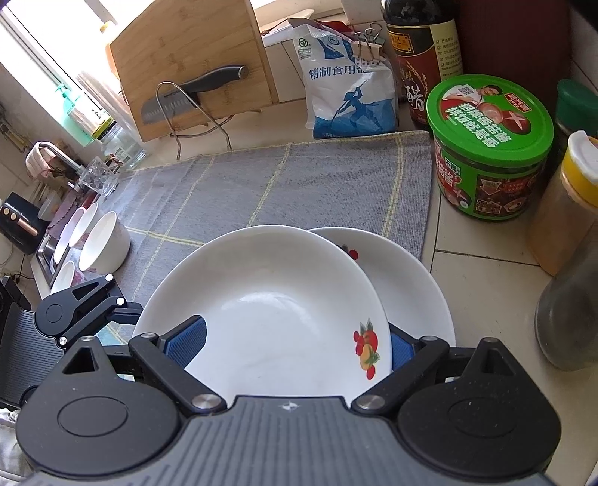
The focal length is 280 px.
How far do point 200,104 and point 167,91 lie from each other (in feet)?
0.245

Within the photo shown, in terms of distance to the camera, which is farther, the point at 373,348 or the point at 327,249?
the point at 327,249

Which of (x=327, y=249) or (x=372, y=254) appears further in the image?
(x=372, y=254)

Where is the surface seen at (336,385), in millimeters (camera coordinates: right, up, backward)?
(25, -67, -133)

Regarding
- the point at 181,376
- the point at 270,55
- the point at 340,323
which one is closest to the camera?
the point at 181,376

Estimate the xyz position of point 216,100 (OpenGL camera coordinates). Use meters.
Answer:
(-0.105, 0.226, -0.348)

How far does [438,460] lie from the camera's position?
35 mm

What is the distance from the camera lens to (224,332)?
0.179 meters

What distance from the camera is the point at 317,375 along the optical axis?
144mm

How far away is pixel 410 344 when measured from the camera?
0.097 m

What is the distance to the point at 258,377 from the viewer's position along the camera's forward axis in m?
0.157

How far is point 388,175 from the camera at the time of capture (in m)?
0.249

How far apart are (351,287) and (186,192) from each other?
0.342 meters

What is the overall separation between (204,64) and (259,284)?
337 millimetres

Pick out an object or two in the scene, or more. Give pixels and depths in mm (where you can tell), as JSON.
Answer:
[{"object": "sink", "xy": [48, 257]}, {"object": "salt bag", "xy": [347, 89], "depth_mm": 255}, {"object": "grey checked cloth", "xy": [283, 183], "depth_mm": 307}, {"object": "glass bottle", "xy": [568, 318]}]

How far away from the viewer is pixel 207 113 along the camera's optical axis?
36.8 cm

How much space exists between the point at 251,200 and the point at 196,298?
165 mm

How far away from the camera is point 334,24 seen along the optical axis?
246 millimetres
